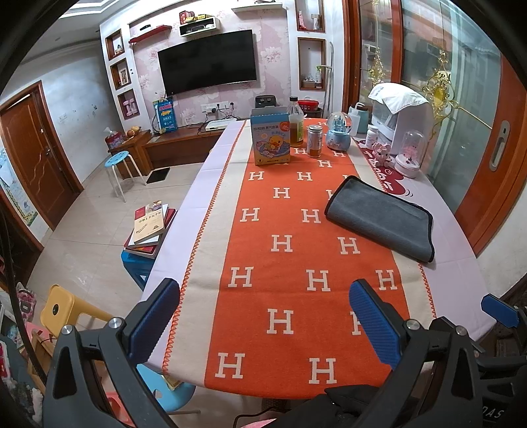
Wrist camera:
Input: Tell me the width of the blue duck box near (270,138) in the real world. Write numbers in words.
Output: twelve centimetres
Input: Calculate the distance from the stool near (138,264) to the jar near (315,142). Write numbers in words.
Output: eighty-seven centimetres
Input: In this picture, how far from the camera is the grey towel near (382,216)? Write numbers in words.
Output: forty-five centimetres
